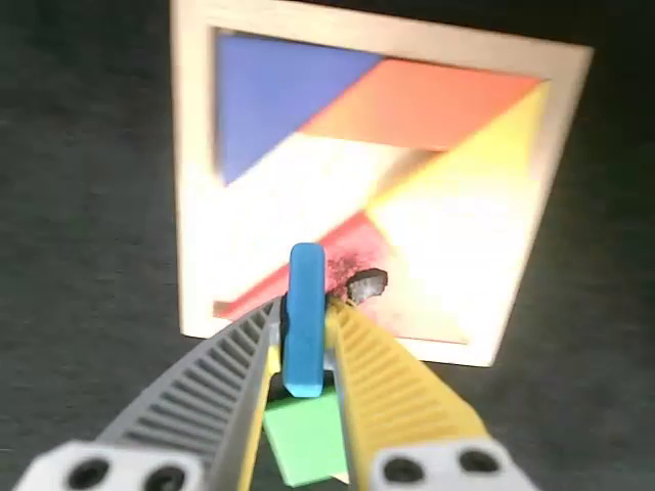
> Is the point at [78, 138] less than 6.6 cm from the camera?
No.
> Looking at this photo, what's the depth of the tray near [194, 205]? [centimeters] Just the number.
15.7
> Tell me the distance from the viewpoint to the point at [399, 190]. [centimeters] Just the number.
15.6
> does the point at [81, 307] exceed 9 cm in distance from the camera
Yes.
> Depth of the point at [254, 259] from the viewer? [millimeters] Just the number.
169
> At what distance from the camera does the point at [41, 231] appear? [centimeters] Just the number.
16.8
